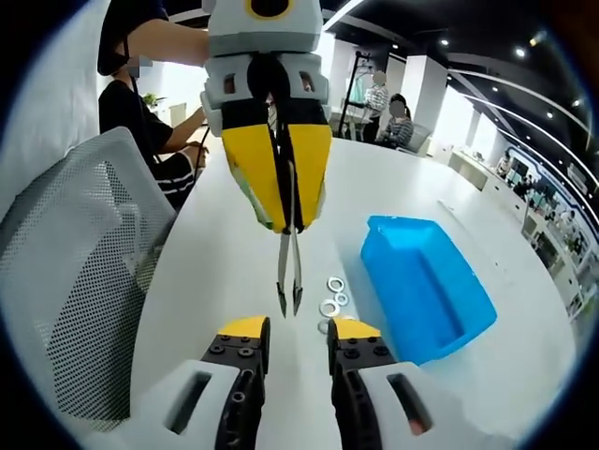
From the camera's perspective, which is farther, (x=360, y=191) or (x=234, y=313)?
(x=360, y=191)

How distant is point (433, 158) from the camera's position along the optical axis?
2.594 meters

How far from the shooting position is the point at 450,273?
0.643ft

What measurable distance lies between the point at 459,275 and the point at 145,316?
0.349 meters

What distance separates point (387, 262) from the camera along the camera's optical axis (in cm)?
18.1

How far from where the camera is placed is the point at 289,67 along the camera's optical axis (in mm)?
95

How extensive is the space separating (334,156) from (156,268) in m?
0.505

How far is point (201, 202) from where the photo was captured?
0.281m

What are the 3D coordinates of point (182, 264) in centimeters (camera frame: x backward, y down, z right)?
(-18.9, 3.9, -13.0)

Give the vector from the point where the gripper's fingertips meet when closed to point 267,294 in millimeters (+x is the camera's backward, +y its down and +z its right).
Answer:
(-56, 1, -36)

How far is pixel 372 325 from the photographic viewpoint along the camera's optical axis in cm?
16.6

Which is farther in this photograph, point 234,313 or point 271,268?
point 271,268

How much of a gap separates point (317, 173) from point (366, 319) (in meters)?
0.155

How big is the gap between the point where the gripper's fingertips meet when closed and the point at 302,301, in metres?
0.056

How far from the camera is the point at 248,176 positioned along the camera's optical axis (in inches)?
2.81

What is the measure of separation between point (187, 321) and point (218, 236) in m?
0.114

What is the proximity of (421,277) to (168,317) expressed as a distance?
11.49 inches

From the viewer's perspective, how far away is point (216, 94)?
0.080 metres

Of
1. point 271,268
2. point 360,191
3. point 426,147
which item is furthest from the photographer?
point 426,147

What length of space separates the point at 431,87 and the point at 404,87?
25.43 inches

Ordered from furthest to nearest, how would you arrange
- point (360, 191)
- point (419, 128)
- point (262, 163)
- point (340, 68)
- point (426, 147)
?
1. point (426, 147)
2. point (340, 68)
3. point (419, 128)
4. point (360, 191)
5. point (262, 163)

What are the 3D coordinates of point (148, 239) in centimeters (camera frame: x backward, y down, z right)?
(-20.3, 1.3, -19.9)

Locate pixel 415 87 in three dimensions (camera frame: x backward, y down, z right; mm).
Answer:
(-2784, -2917, 2359)

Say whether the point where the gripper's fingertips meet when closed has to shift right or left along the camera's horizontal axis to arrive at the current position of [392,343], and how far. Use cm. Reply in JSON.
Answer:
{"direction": "right", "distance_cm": 8.4}

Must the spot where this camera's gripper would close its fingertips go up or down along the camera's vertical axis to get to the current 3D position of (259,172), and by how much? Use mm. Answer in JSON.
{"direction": "up", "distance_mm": 84}

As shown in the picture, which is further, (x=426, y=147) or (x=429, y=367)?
(x=426, y=147)

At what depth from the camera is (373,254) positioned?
8.10 inches
